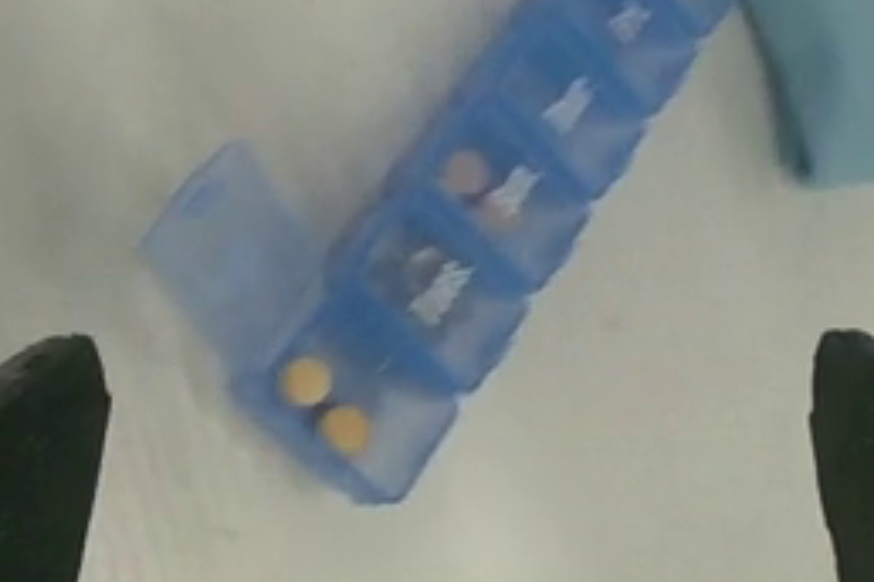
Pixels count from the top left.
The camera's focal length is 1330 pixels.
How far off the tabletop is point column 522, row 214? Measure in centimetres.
2.1 centimeters.

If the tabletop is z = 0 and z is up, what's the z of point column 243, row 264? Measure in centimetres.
2.8 centimeters.

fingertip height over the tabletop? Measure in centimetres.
12.5 centimeters.

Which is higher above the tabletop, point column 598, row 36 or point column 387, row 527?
Point column 598, row 36.

